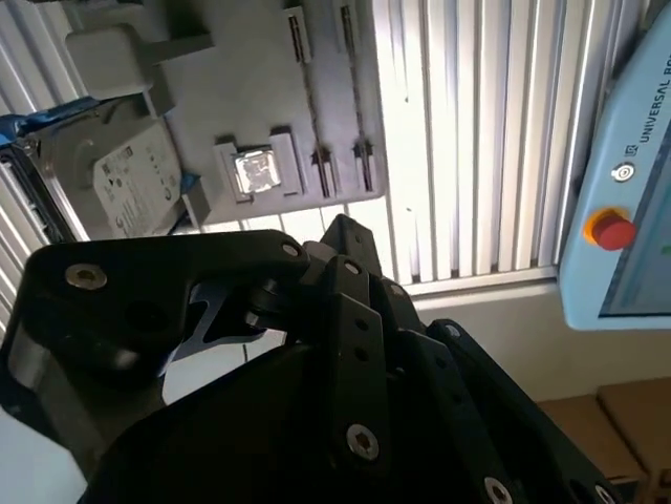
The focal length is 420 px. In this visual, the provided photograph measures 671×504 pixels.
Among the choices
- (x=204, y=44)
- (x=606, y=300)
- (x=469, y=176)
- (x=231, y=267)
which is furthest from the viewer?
(x=606, y=300)

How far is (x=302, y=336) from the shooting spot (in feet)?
0.337

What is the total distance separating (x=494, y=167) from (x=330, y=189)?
0.147 meters

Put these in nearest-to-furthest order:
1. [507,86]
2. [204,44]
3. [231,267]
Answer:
[231,267] → [204,44] → [507,86]

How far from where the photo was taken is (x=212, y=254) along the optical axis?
0.309 ft

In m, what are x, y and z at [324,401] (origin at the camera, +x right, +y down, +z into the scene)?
(-0.002, 0.025, 0.068)

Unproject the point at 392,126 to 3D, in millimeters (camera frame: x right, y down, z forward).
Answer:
(48, -104, 347)

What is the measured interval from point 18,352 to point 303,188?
301 millimetres

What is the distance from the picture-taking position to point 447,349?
0.099 m

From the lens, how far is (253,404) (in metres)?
0.069

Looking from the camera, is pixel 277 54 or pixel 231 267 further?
pixel 277 54

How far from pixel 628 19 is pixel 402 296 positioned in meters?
0.328

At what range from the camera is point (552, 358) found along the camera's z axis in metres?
0.491

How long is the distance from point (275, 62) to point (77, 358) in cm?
29.3

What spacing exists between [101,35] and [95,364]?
177 millimetres

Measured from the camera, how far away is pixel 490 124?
346 mm

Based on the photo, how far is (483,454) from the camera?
0.070 m

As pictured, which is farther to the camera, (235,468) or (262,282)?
(262,282)

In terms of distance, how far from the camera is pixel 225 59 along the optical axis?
311mm

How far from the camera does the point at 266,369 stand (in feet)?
0.254

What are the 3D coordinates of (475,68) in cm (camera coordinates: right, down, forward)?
(11.0, -14.3, 32.3)

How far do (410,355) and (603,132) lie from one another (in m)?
0.321

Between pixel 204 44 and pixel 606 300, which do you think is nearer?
pixel 204 44
